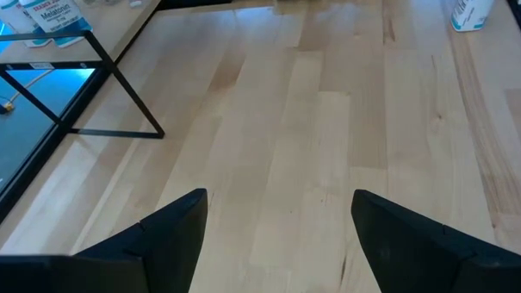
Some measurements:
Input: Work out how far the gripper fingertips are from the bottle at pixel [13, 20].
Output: around 44 cm
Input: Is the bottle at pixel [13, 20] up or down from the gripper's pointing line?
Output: up
